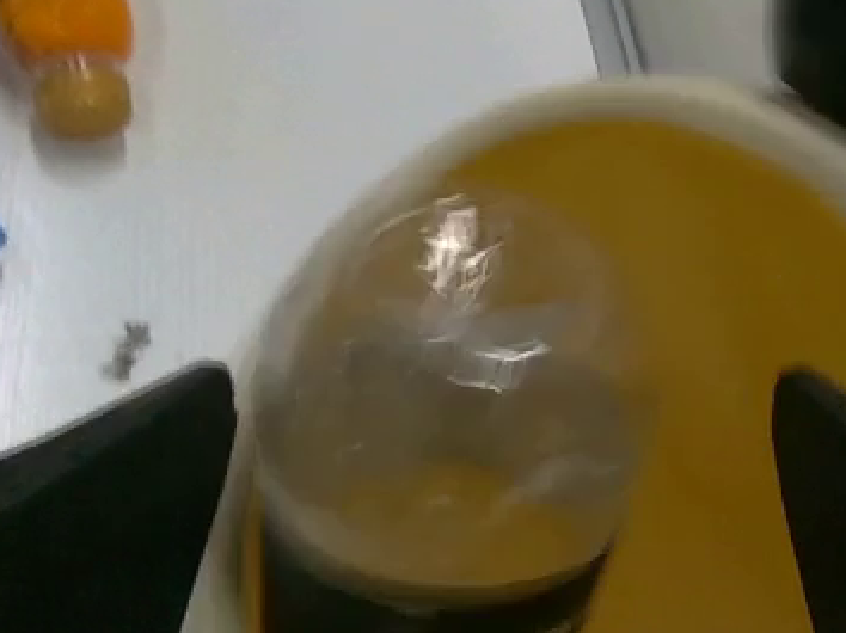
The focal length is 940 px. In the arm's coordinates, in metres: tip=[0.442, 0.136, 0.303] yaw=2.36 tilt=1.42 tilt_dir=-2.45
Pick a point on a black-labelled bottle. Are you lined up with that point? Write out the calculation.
Black-labelled bottle: at (448, 383)
Spot straight below the gripper: (135, 631)
Error right in the picture ~ -0.018 m, after correcting for the viewing angle (in raw pixels, the point is right of the landing spot)
Error up in the picture ~ -0.010 m, after correcting for the viewing angle (in raw pixels, the point is above the landing spot)
Picture right, in the arm's axes = (cos(yaw), sin(yaw)) = (cos(2.36), sin(2.36)) = (-0.710, 0.704)
Picture up, in the arm's axes = (-sin(yaw), cos(yaw)) = (-0.704, -0.710)
Move = error right * picture right + error up * picture up = -0.018 * (-0.710, 0.704) + (-0.010) * (-0.704, -0.710) = (0.020, -0.006) m
Goal = tip + move = (0.442, 0.136) + (0.020, -0.006) = (0.462, 0.130) m
Length of the move = sqrt(0.020**2 + (-0.006)**2) = 0.021 m
Lined up (within 0.02 m)? 0.021 >= 0.02, so no
